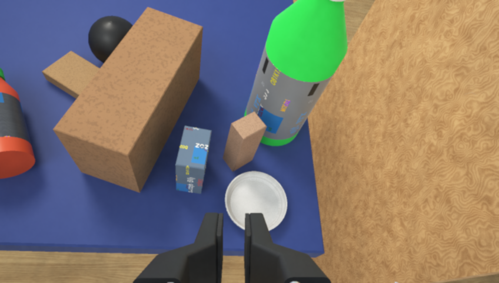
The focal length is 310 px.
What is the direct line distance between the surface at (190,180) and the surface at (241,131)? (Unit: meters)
0.07 metres
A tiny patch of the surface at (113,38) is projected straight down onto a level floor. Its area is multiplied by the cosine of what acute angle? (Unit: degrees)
39 deg
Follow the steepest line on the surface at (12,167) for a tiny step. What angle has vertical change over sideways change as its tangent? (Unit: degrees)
90 deg
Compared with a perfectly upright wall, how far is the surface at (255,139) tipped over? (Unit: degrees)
0 deg
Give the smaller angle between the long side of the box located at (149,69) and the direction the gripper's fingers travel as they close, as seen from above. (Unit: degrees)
73 deg
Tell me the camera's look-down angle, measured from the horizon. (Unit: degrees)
58 deg
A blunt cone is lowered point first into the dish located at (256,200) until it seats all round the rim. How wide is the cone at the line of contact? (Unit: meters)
0.06 metres
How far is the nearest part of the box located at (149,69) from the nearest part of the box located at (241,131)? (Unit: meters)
0.06 metres
